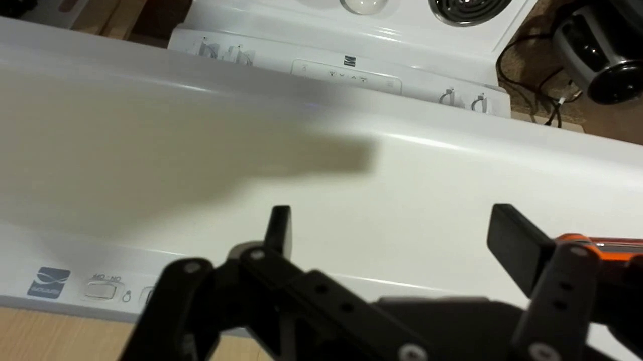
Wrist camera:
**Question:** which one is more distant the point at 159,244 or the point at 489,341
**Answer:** The more distant is the point at 159,244.

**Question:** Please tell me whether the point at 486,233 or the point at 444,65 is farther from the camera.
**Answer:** The point at 444,65, it's more distant.

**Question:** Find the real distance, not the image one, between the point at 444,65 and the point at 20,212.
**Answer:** Around 860mm, point to point.

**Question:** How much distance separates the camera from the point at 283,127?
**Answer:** Close to 253mm.

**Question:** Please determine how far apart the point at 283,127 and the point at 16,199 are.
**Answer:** Roughly 228mm in a straight line.

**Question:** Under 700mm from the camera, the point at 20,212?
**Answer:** Yes.

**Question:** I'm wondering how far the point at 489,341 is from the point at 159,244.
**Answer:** The distance is about 299mm.

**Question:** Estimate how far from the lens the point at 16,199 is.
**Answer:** Depth: 295mm.

